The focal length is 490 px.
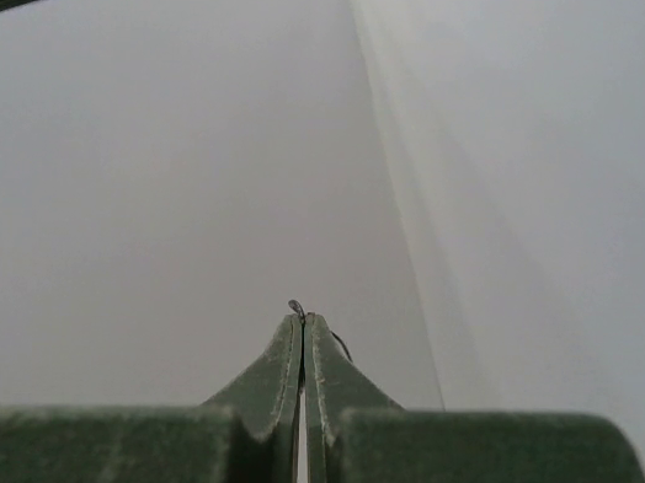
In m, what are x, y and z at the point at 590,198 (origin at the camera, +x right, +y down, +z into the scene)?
(0.170, -0.027, 0.312)

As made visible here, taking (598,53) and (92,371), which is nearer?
(598,53)

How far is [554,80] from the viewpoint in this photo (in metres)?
0.312

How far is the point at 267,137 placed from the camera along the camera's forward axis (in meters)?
0.755

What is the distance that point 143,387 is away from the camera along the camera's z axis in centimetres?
83.2

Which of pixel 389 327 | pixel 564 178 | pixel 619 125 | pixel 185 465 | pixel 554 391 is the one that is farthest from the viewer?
pixel 389 327

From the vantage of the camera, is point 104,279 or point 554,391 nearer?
point 554,391

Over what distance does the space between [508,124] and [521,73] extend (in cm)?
4.6

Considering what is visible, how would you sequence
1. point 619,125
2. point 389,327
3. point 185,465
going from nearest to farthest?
point 185,465, point 619,125, point 389,327

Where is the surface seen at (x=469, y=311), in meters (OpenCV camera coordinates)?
(0.187, 0.089, 0.617)

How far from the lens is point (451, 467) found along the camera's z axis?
31mm

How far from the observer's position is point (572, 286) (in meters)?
0.362

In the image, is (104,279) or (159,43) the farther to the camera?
(104,279)

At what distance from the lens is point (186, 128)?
2.416 ft

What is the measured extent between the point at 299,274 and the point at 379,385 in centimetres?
26.8

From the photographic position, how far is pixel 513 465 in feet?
0.103

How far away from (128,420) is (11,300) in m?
0.888

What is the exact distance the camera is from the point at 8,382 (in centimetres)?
79.6

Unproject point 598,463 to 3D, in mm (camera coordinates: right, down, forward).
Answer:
(18, 15, 31)

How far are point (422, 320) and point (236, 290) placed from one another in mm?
336

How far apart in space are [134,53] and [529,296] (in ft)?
2.037

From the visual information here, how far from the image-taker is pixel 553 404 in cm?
45.7

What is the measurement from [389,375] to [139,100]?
63.1 cm
